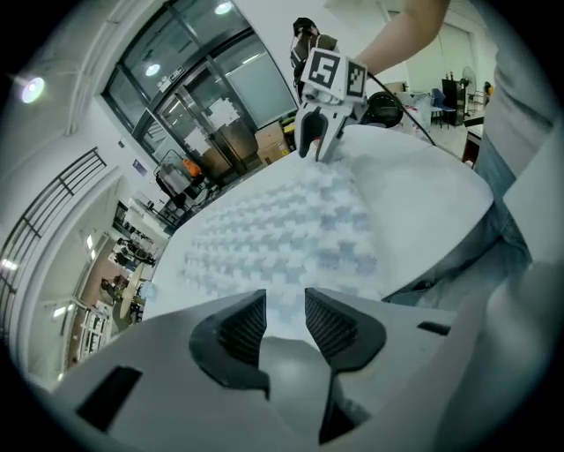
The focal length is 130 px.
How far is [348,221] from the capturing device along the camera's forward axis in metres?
0.217

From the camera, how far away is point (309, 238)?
225mm

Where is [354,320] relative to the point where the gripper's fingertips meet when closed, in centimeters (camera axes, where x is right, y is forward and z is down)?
(2.9, -5.4, -0.3)

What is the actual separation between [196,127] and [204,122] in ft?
0.685

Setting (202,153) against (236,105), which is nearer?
(236,105)

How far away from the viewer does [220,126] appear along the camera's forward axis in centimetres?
228.5

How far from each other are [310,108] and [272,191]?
0.232 metres

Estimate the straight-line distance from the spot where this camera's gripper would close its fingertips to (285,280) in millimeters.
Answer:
93

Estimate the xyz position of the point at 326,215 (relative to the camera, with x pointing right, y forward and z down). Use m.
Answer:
(0.080, 0.239, -0.016)

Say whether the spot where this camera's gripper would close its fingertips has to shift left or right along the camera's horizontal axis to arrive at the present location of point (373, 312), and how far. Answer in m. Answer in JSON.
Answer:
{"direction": "right", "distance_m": 0.043}

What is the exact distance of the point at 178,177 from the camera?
2658 millimetres

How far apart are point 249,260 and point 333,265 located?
6.20 inches

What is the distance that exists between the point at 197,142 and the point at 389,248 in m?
3.619

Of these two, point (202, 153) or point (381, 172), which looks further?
point (202, 153)

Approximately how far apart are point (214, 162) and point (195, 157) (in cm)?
51.5

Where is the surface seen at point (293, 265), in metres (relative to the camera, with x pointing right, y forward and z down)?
(0.017, 0.208, 0.065)

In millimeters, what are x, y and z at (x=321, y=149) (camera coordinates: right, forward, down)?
(71, 226, -140)

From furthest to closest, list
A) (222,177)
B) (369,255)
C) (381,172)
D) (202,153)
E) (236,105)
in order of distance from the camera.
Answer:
(222,177) > (202,153) > (236,105) > (381,172) > (369,255)

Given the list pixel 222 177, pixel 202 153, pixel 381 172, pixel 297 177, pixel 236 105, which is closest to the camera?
pixel 381 172

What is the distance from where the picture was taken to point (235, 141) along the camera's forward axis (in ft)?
8.382

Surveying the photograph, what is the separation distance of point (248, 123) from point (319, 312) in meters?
3.173

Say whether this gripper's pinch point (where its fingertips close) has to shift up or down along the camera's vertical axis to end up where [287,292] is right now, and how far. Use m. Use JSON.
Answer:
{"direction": "down", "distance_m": 0.047}

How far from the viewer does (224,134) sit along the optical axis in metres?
2.411

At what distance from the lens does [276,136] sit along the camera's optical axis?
1968 mm

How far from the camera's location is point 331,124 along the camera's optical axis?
0.632ft

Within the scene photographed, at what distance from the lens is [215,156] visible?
2738mm

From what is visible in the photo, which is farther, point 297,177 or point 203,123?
point 203,123
